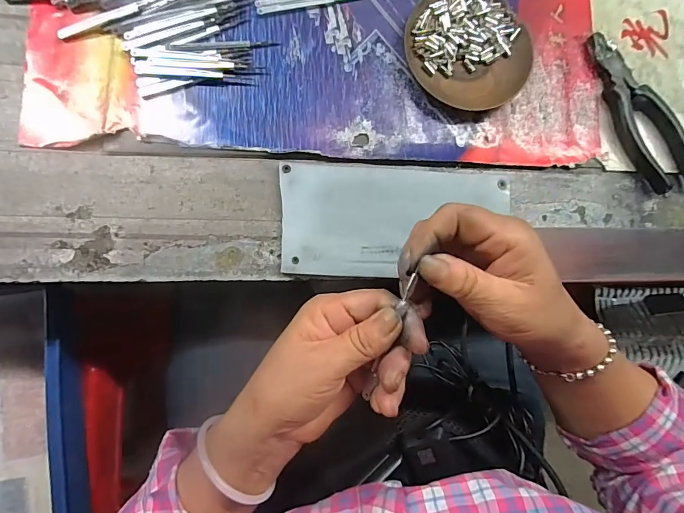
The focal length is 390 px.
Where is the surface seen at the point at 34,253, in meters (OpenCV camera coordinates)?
(-0.240, -0.002, 0.305)

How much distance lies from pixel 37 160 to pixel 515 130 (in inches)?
16.04

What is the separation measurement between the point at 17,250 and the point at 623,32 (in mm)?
576

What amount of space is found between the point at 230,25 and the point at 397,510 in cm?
38.9

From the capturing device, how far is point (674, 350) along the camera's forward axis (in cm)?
94.3

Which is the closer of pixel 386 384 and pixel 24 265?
pixel 386 384

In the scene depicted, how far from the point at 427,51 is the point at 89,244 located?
0.327 meters

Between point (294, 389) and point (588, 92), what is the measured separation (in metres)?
0.378

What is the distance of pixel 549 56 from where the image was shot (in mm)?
373

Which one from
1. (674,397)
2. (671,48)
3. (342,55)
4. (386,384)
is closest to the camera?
(386,384)

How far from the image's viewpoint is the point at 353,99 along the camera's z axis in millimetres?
350

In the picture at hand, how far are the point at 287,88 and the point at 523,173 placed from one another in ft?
0.741

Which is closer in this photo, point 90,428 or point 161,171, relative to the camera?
point 161,171

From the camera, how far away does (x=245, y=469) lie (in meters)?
0.249

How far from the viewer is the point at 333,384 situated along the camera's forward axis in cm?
22.7

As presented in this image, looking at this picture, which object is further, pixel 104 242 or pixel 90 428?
pixel 90 428

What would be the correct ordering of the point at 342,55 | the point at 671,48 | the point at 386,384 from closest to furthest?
the point at 386,384, the point at 342,55, the point at 671,48

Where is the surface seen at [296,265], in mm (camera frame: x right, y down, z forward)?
(-38, 7, 324)

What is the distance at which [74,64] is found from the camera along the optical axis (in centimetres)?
32.4

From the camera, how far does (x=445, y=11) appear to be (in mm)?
351

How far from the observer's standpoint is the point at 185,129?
0.327m

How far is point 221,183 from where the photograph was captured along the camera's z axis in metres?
0.330

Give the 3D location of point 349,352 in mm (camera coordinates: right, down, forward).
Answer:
(4, 55, 228)
